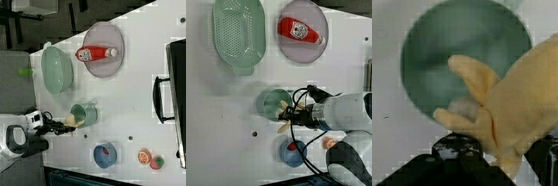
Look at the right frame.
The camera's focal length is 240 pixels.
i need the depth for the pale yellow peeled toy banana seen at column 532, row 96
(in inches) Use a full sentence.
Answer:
The distance from the camera to the pale yellow peeled toy banana seen at column 532, row 96 is 5.5 inches.
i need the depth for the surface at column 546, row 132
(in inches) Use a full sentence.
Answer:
The distance from the camera to the surface at column 546, row 132 is 5.7 inches.
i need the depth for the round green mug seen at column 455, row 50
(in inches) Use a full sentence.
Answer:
The distance from the camera to the round green mug seen at column 455, row 50 is 11.1 inches.
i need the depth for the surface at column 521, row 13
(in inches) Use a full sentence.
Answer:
The distance from the camera to the surface at column 521, row 13 is 12.4 inches.
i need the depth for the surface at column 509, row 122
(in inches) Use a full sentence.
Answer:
The distance from the camera to the surface at column 509, row 122 is 5.7 inches.
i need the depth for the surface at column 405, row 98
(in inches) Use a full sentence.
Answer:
The distance from the camera to the surface at column 405, row 98 is 11.3 inches.
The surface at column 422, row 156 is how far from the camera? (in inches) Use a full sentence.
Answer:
The surface at column 422, row 156 is at a depth of 4.2 inches.
